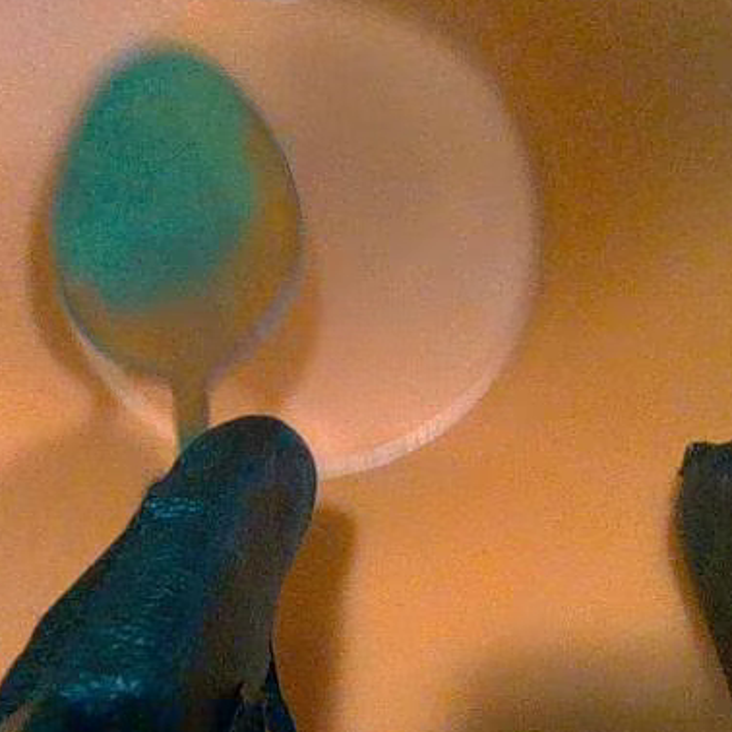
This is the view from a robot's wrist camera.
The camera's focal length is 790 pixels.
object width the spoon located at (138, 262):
4.9 cm
